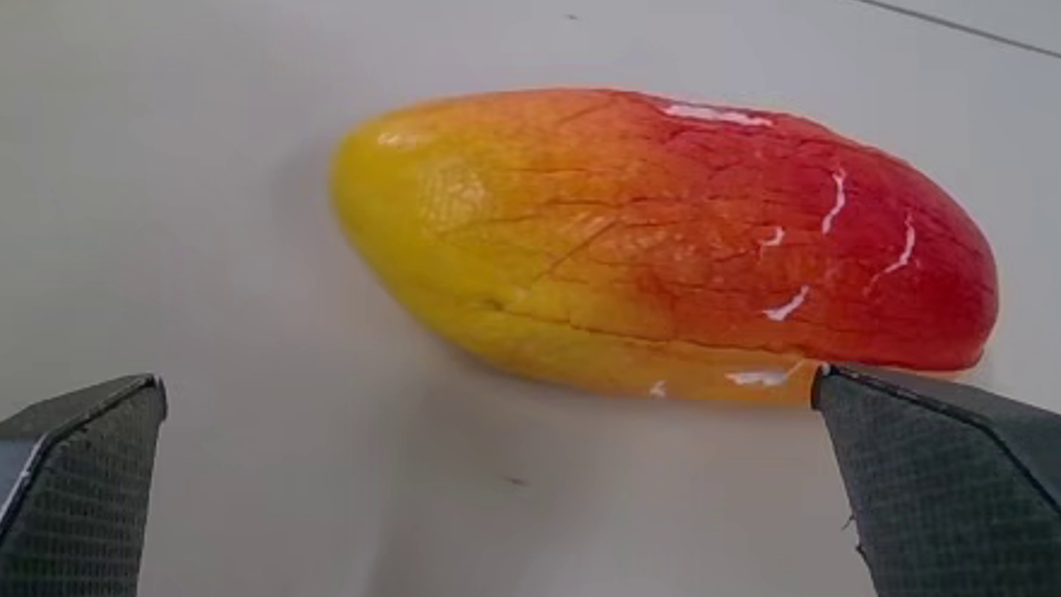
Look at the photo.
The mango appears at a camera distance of 140mm.
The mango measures 49mm across.
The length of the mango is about 109mm.
